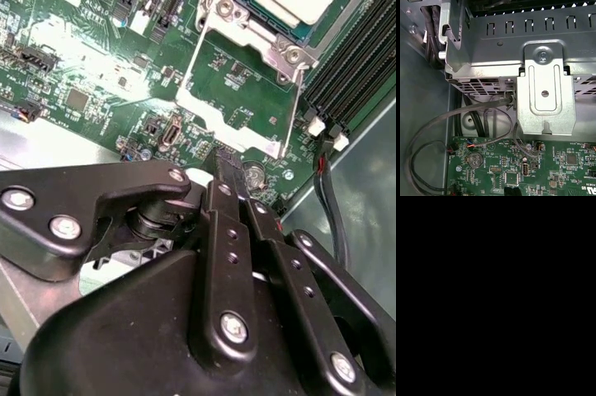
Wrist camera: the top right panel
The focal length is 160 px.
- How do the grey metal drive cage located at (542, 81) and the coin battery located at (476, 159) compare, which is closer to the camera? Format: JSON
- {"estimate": "grey metal drive cage"}
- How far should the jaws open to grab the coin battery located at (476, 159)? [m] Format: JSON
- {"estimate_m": 0.022}
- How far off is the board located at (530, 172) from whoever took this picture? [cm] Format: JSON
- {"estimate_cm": 20.5}
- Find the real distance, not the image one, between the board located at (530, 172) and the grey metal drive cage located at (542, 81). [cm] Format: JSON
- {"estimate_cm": 13.1}
